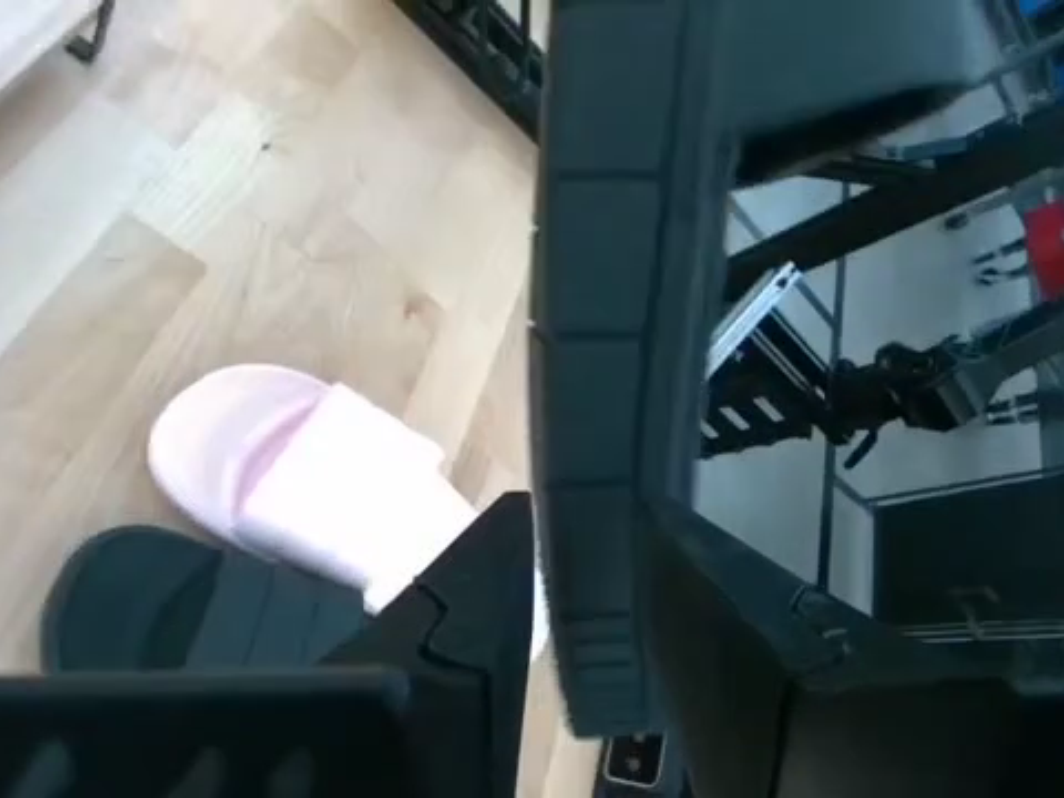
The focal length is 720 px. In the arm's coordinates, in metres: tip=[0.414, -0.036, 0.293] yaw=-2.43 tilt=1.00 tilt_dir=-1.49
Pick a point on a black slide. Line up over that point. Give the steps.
Black slide: pixel (165, 601)
Spot straight below the gripper: (590, 532)
Offset right in the picture: about 0.018 m (measured parallel to the ground, though from here the point appears left of the landing spot)
Offset up in the picture: about 0.018 m (measured parallel to the ground, though from here the point appears below the landing spot)
Picture right, in the arm's axes = (cos(yaw), sin(yaw)) = (cos(-2.43), sin(-2.43)) = (-0.757, -0.653)
Picture up, in the arm's axes = (-sin(yaw), cos(yaw)) = (0.653, -0.757)
Move = offset right * picture right + offset up * picture up = 0.018 * (-0.757, -0.653) + 0.018 * (0.653, -0.757) = (-0.002, -0.025) m
Target = tip + move = (0.414, -0.036) + (-0.002, -0.025) = (0.412, -0.061) m
Distance to move = sqrt((-0.002)^2 + (-0.025)^2) = 0.025 m
Lined up already (within 0.02 m)? 0.025 >= 0.02, so no
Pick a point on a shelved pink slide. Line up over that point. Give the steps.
Shelved pink slide: pixel (304, 475)
Spot straight below the gripper: (590, 532)
Offset right in the picture: about 0.062 m (measured parallel to the ground, though from here the point appears left of the landing spot)
Offset up in the picture: about 0.078 m
Picture right, in the arm's axes = (cos(yaw), sin(yaw)) = (cos(-2.43), sin(-2.43)) = (-0.757, -0.653)
Picture up, in the arm's axes = (-sin(yaw), cos(yaw)) = (0.653, -0.757)
Move = offset right * picture right + offset up * picture up = 0.062 * (-0.757, -0.653) + 0.078 * (0.653, -0.757) = (0.004, -0.100) m
Target = tip + move = (0.414, -0.036) + (0.004, -0.100) = (0.418, -0.136) m
Distance to move = sqrt(0.004^2 + (-0.100)^2) = 0.100 m
Lined up already (within 0.02 m)? 0.100 >= 0.02, so no
